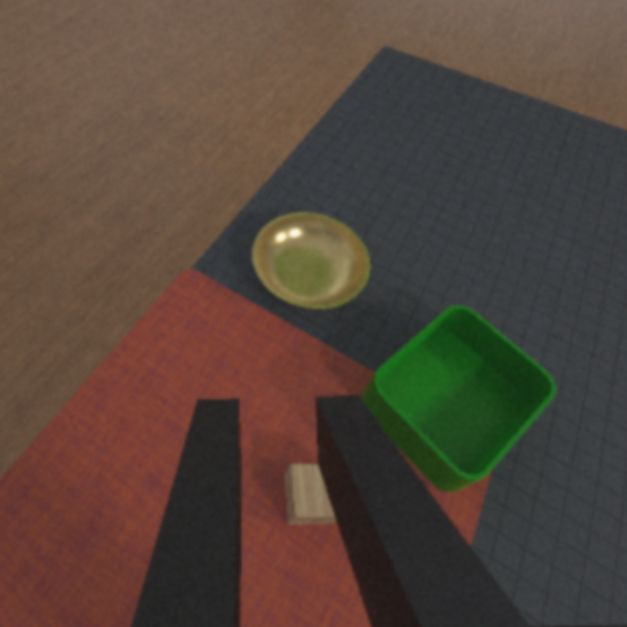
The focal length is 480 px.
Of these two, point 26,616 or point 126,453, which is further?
point 126,453

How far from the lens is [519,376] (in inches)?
14.69

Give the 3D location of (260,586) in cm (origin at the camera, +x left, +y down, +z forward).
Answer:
(3.2, 14.9, 29.3)

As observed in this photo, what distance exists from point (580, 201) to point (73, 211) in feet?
4.784

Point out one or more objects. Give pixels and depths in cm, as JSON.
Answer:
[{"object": "tray", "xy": [458, 398], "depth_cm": 37.0}, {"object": "cube", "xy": [307, 496], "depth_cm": 29.4}, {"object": "bowl", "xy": [311, 260], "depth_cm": 40.6}]

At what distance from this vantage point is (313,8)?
2.378m

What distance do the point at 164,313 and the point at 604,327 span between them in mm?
345

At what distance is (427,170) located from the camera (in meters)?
0.492

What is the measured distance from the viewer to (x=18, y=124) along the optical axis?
5.358 feet

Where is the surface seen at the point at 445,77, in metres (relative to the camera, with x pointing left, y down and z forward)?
(-0.157, -0.286, 0.582)

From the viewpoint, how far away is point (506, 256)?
1.476 ft

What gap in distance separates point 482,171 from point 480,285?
0.143m

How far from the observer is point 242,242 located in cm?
40.7

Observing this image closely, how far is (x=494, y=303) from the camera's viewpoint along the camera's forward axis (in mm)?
422

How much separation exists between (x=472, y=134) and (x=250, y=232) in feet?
0.923

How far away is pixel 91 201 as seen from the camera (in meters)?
1.517
